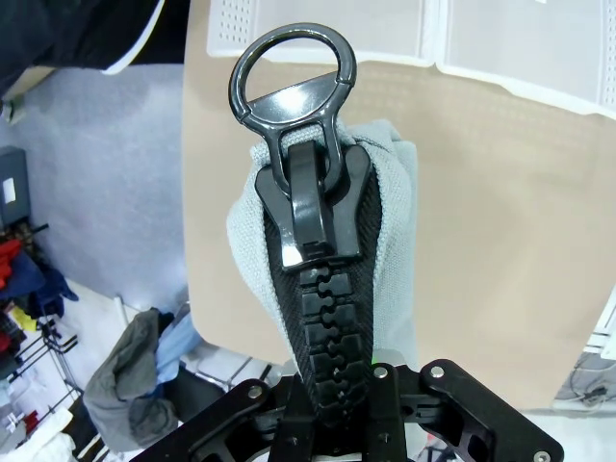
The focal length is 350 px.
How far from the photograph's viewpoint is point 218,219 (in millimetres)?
454

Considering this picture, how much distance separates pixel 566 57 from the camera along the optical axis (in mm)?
263

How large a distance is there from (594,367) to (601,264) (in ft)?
4.879

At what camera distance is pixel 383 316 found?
5.28 inches

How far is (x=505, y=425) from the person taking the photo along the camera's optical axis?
7.3 cm

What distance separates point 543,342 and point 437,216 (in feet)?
0.789

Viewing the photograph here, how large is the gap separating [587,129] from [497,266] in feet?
0.640

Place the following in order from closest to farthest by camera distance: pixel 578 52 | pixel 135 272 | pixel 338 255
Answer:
pixel 338 255, pixel 578 52, pixel 135 272

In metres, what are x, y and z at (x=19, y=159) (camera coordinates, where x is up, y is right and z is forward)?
(0.551, -2.078, 1.834)

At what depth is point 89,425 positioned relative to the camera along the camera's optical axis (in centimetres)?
138.9

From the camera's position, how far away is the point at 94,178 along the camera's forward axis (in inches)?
67.62

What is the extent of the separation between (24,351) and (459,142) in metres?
3.758

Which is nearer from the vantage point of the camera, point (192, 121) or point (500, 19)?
point (500, 19)

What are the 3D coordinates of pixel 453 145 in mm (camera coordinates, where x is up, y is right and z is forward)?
(96, 152, 341)

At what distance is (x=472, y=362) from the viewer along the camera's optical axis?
16.72 inches

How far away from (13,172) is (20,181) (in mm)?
95

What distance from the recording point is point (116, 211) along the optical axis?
1748 mm

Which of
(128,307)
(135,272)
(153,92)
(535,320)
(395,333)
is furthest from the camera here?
(128,307)

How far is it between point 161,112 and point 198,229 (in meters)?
1.252

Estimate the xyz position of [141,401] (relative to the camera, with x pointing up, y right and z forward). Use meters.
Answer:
(-0.823, -0.838, 1.465)

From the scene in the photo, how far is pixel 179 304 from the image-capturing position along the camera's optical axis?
6.031 ft

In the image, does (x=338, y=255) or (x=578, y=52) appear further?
(x=578, y=52)
